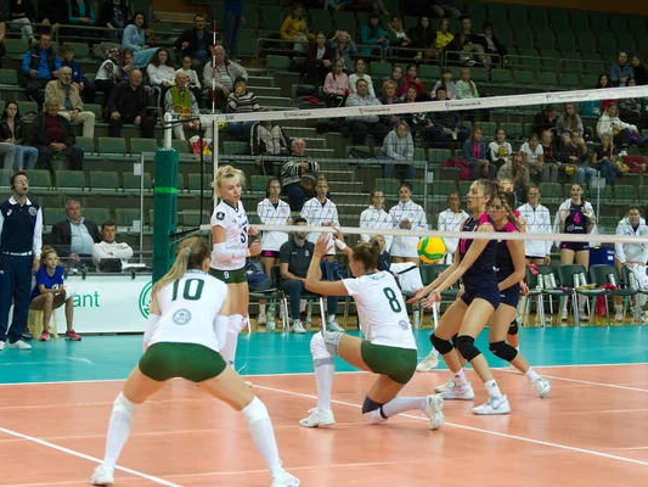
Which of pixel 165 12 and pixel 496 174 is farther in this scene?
pixel 165 12

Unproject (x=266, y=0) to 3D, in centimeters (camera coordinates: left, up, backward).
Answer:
(123, 521, -2466)

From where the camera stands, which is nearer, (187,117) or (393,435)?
(393,435)

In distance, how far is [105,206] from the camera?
1658 centimetres

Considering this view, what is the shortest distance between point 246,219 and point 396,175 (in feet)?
21.8

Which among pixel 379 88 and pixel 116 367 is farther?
pixel 379 88

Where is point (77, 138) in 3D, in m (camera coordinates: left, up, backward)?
(3.88, 1.65, -18.03)

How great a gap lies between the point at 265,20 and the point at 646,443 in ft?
56.2

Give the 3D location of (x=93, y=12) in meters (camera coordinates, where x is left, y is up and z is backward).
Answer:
(4.24, 4.23, -21.06)

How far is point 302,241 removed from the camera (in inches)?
644

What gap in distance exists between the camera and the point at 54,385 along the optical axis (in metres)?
10.7

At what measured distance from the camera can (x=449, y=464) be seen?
7.12m

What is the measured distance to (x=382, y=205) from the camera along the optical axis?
1600cm

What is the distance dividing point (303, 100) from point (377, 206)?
5992 mm

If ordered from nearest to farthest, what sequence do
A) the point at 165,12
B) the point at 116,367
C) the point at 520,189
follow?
the point at 116,367, the point at 520,189, the point at 165,12

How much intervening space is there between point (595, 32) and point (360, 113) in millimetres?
17610

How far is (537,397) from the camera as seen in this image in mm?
10337

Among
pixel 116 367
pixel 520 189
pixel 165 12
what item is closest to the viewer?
pixel 116 367

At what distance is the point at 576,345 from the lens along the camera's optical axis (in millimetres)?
15236

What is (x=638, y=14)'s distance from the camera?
2905 cm

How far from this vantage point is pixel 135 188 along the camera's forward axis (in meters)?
16.8

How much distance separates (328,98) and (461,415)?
40.5 ft

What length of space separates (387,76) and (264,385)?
13.0 meters
